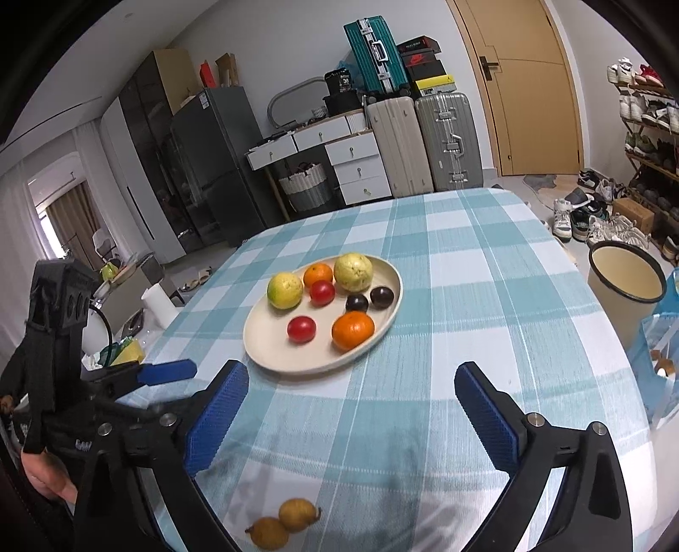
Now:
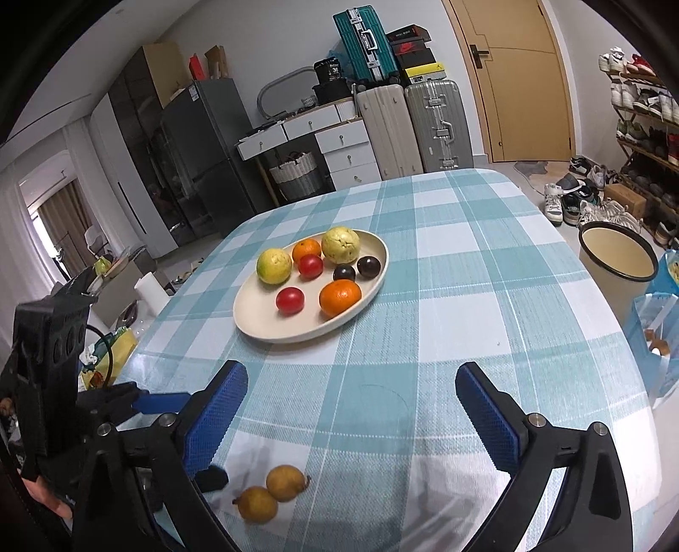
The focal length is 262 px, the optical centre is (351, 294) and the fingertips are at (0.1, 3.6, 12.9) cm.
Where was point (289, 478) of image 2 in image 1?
[301, 511]
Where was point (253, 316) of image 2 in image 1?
[263, 342]
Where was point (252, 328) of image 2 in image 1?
[262, 356]
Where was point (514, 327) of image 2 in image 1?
[526, 364]
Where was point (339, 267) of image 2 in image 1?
[351, 296]
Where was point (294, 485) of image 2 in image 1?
[306, 517]
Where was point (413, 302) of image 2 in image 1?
[425, 335]
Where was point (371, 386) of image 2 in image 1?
[384, 422]
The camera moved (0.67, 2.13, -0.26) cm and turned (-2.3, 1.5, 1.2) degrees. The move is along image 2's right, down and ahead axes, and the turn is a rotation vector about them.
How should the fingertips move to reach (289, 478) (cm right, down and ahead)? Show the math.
Match in image 1: (301, 511)
Lens distortion: too large to triangulate
Depth ≈ 13.1 cm
Right of the camera ≈ -3.9 cm
Down from the camera ≈ 11.6 cm
From the fingertips = (right, down, depth) - fingertips = (-3.9, 11.6, 13.1) - (0.1, 3.6, 12.9) = (-4.0, 8.0, 0.2) cm
Would the fingertips close on that exact spot? no
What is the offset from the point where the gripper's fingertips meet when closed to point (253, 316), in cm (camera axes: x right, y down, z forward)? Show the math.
Match in image 1: (263, 342)
Lens distortion: too large to triangulate
Depth ≈ 29.9 cm
Right of the camera ≈ -11.9 cm
Down from the camera ≈ 2.7 cm
From the fingertips = (right, down, depth) - fingertips = (-11.9, 2.7, 29.9) - (0.1, 3.6, 12.9) = (-12.0, -0.9, 17.0) cm
Would the fingertips close on that exact spot? no
